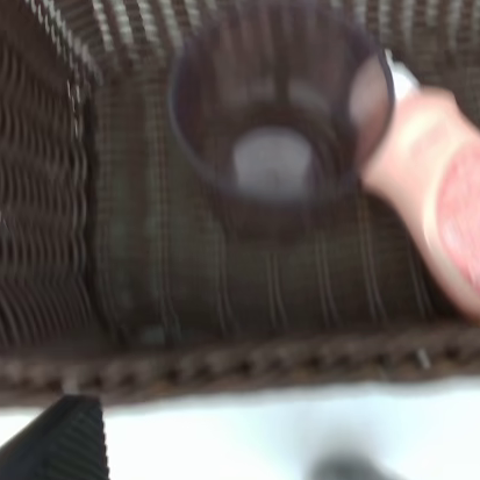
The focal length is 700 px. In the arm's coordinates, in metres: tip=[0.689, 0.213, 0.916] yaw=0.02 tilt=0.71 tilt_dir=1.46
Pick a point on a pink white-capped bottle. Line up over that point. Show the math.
Pink white-capped bottle: at (468, 205)
Going straight down, the gripper lands at: (261, 436)
Error right in the image: about 0.070 m
Error up in the image: about 0.078 m
Image right, in the arm's axes = (cos(yaw), sin(yaw)) = (cos(0.02), sin(0.02)) = (1.000, 0.020)
Image up, in the arm's axes = (-sin(yaw), cos(yaw)) = (-0.020, 1.000)
Move = error right * image right + error up * image up = 0.070 * (1.000, 0.020) + 0.078 * (-0.020, 1.000) = (0.068, 0.079) m
Target = tip + move = (0.689, 0.213) + (0.068, 0.079) = (0.757, 0.292) m
Distance to move = sqrt(0.068^2 + 0.079^2) = 0.104 m
Lined up already (within 0.02 m)? 0.104 >= 0.02, so no
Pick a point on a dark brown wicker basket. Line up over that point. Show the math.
Dark brown wicker basket: at (28, 178)
Going straight down, the gripper lands at: (261, 436)
Error right in the image: about -0.090 m
Error up in the image: about 0.094 m
Image right, in the arm's axes = (cos(yaw), sin(yaw)) = (cos(0.02), sin(0.02)) = (1.000, 0.020)
Image up, in the arm's axes = (-sin(yaw), cos(yaw)) = (-0.020, 1.000)
Move = error right * image right + error up * image up = -0.090 * (1.000, 0.020) + 0.094 * (-0.020, 1.000) = (-0.092, 0.092) m
Target = tip + move = (0.689, 0.213) + (-0.092, 0.092) = (0.597, 0.305) m
Distance to move = sqrt((-0.092)^2 + 0.092^2) = 0.130 m
Lined up already (within 0.02 m)? 0.130 >= 0.02, so no
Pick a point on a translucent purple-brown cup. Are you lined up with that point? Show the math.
Translucent purple-brown cup: at (277, 108)
Going straight down, the gripper lands at: (261, 436)
Error right in the image: about 0.006 m
Error up in the image: about 0.142 m
Image right, in the arm's axes = (cos(yaw), sin(yaw)) = (cos(0.02), sin(0.02)) = (1.000, 0.020)
Image up, in the arm's axes = (-sin(yaw), cos(yaw)) = (-0.020, 1.000)
Move = error right * image right + error up * image up = 0.006 * (1.000, 0.020) + 0.142 * (-0.020, 1.000) = (0.003, 0.142) m
Target = tip + move = (0.689, 0.213) + (0.003, 0.142) = (0.692, 0.355) m
Distance to move = sqrt(0.003^2 + 0.142^2) = 0.142 m
Lined up (within 0.02 m)? 0.142 >= 0.02, so no
